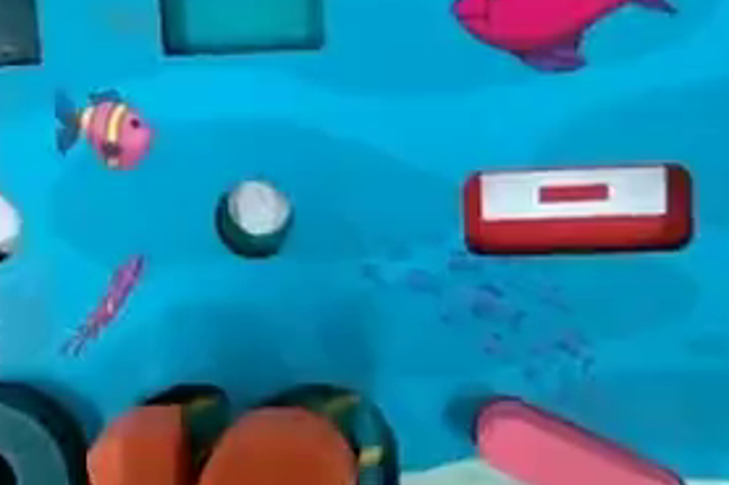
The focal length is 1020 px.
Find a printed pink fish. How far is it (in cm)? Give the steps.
Position in the image: (106, 121)
Edges: (59, 131), (150, 131)
Size in the image = 150 - 59 = 91 px
Physical size ≈ 1.5 cm
Depth = focal length · physical size / size in the image = 1020 · 1.5 / 91 = 16.8 cm
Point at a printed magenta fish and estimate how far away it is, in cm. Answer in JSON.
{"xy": [533, 6], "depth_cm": 14.9}
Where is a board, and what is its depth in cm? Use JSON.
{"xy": [420, 135], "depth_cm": 15.4}
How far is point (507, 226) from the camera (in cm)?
15.5
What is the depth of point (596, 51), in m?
0.149
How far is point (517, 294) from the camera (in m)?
0.155
